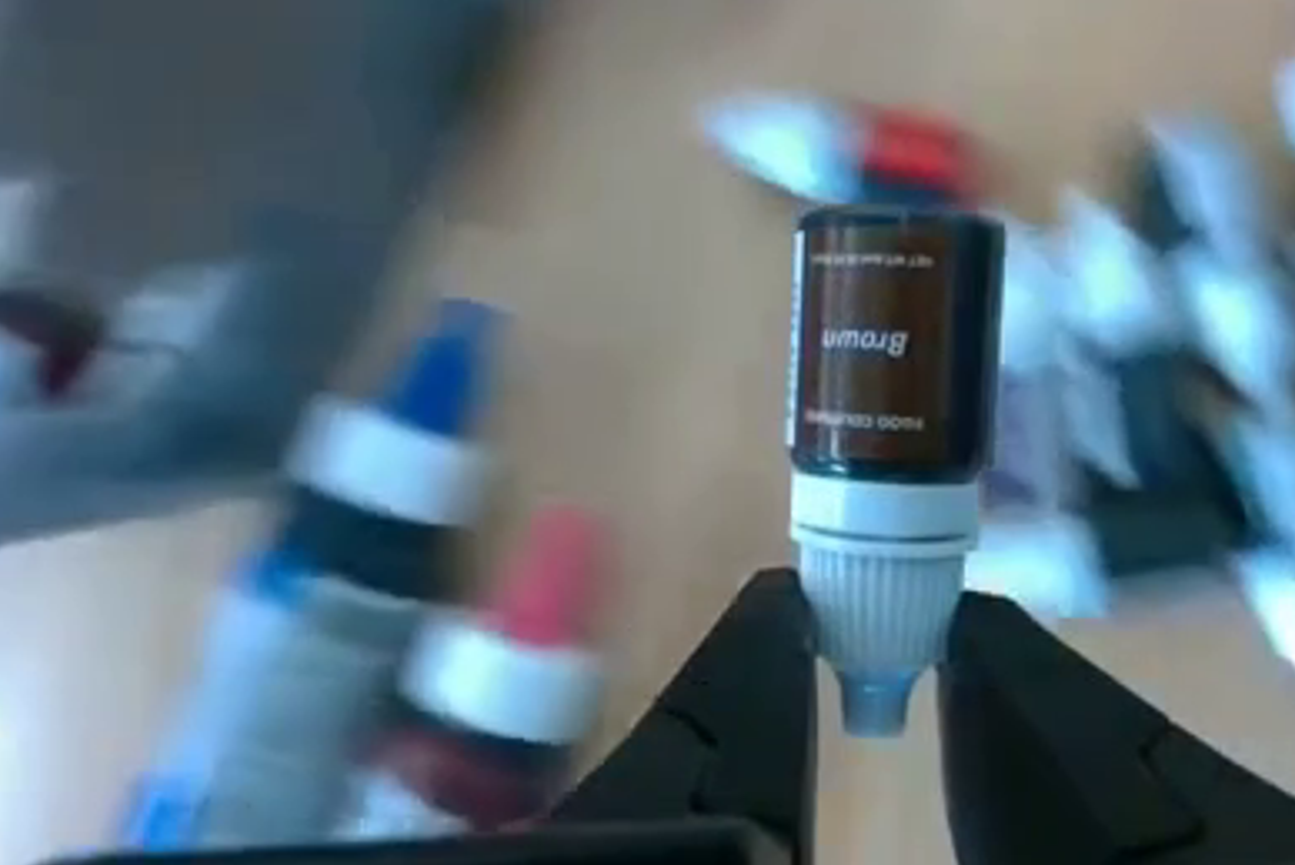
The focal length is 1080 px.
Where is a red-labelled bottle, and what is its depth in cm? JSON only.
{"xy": [498, 686], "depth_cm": 18.2}
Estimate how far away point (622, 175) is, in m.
0.211
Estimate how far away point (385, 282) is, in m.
0.220
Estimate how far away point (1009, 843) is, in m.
0.074
